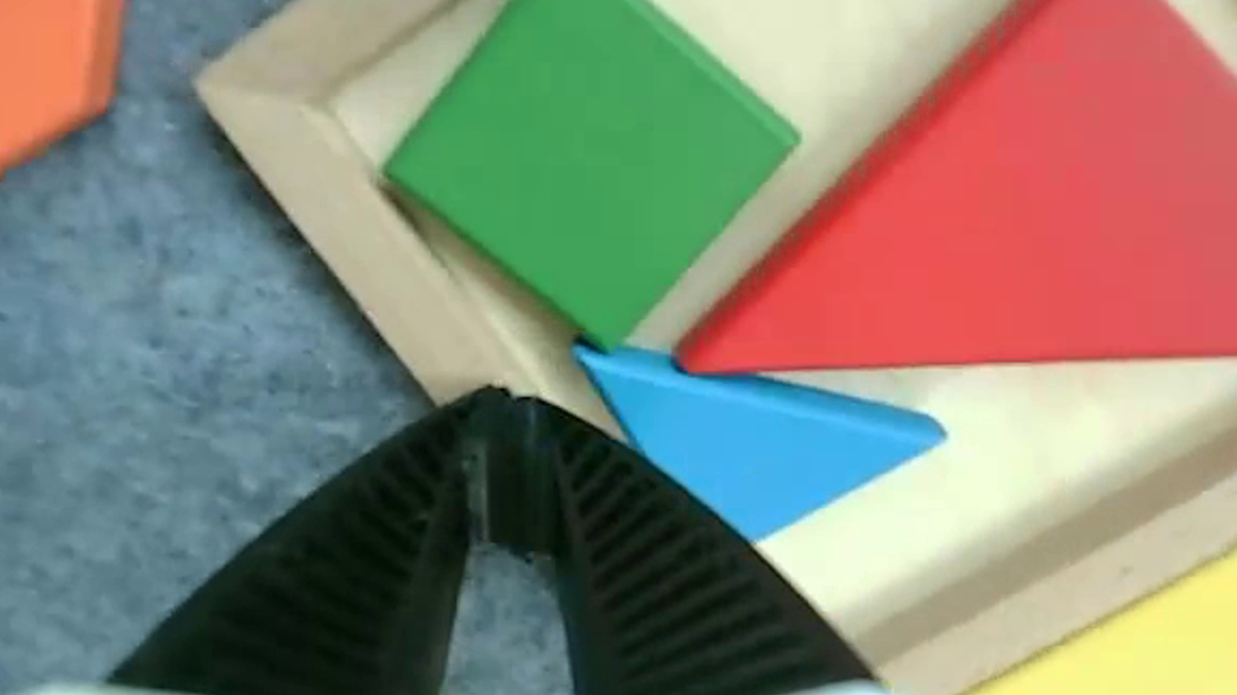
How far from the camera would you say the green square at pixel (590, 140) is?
11.3 centimetres.
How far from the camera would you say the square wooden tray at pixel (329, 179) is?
11.5 centimetres.
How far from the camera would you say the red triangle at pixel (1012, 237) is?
11.3 centimetres.
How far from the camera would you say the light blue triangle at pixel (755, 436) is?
12.2 centimetres.
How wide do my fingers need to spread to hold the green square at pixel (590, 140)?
3.6 centimetres.
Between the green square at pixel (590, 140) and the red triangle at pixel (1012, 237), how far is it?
5.1 centimetres.
